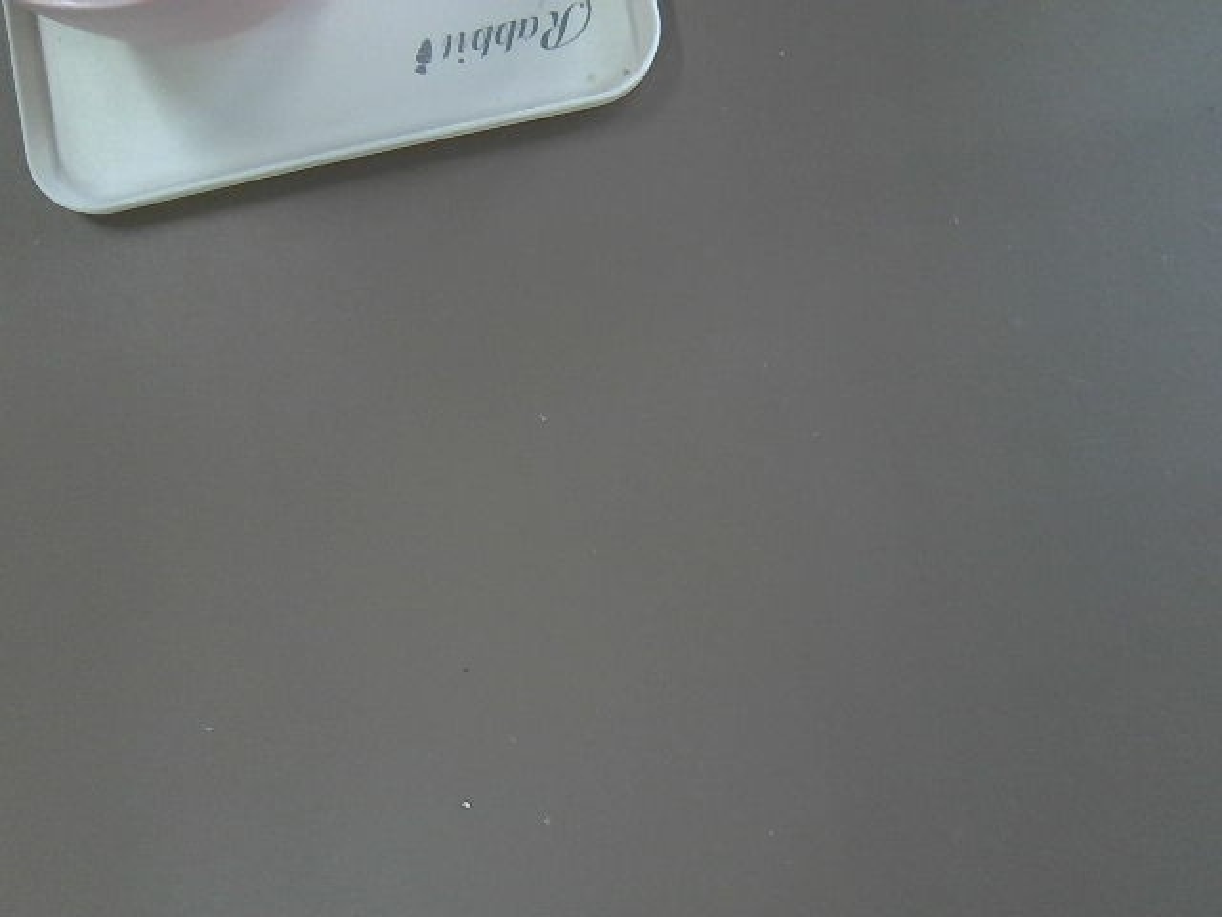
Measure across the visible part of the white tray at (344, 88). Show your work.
Actual size ≈ 27.9 cm
Opposite edges: (18, 107), (590, 107)
Size in pixels = 590 - 18 = 572 px
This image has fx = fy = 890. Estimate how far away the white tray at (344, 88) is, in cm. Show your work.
Distance = focal length · actual size / size in pixels = 890 · 27.9 / 572 = 43.4 cm
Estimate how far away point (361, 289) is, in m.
0.421
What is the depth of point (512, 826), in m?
0.406
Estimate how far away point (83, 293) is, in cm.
42.8
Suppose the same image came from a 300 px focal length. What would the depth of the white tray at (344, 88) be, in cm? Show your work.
Distance = focal length · actual size / size in pixels = 300 · 27.9 / 572 = 14.6 cm
